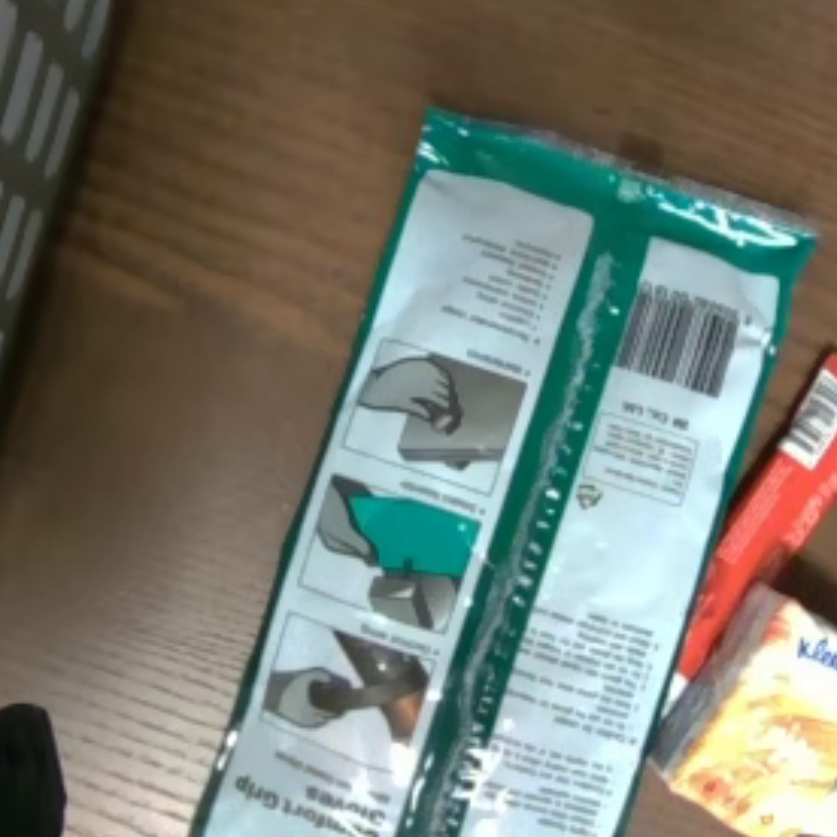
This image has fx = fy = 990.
If you flipped this picture across its horizontal axis, on which side of the green packet at pixel (413,814) would the barcode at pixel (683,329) be: left or right?
a. left
b. right
Answer: b
If the robot turns its camera a little to the right, does the barcode move toward the middle of the view?
a. yes
b. no
Answer: a
Which side of the photo, bottom or top, should a crop start from so that the barcode disappears before the green packet at pixel (413,814)?
a. bottom
b. top
Answer: b
